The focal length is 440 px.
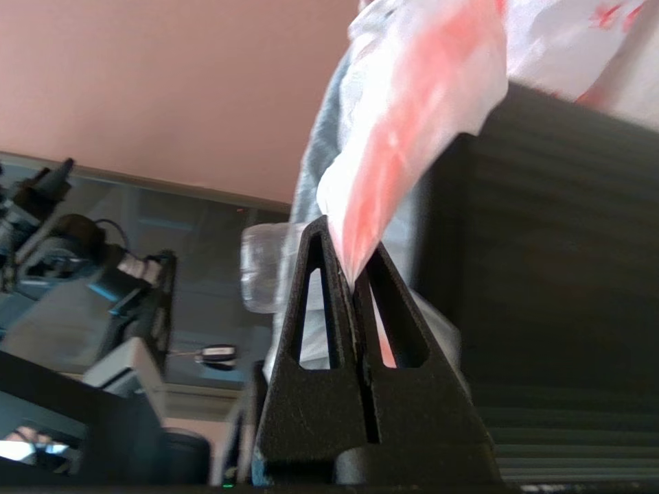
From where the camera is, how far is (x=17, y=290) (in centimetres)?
71.4

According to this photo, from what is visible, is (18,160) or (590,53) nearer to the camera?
(590,53)

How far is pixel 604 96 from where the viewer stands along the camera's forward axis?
419mm

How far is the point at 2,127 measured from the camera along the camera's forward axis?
0.761 m

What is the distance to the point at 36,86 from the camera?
732mm

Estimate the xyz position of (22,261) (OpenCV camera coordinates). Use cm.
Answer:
(-50.4, 2.3, 68.6)

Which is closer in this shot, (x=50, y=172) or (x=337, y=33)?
(x=50, y=172)

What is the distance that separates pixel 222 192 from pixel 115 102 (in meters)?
0.256

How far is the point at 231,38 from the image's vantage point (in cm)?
72.8

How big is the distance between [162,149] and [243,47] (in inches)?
9.85

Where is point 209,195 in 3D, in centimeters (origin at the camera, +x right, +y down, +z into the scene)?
(-25.0, -10.6, 89.9)

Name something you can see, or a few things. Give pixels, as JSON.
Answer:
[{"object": "full trash bag", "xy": [412, 137]}]

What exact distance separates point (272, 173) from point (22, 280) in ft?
1.591

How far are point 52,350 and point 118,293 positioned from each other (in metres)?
0.568

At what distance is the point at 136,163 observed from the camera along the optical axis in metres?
0.840

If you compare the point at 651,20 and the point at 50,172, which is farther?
the point at 50,172

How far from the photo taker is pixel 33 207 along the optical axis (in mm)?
641

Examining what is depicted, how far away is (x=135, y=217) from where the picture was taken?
3.028ft
